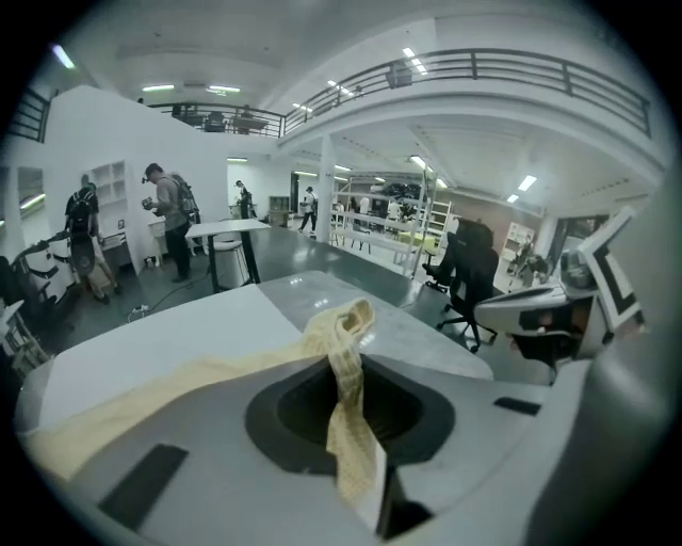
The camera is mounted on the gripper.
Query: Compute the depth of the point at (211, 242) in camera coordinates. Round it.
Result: Approximately 46 in.
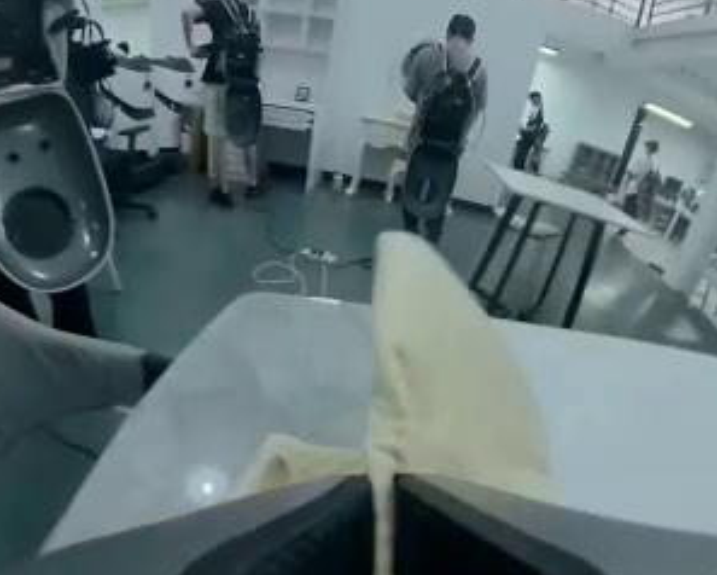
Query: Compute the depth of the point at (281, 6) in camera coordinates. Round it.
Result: Approximately 112 in.
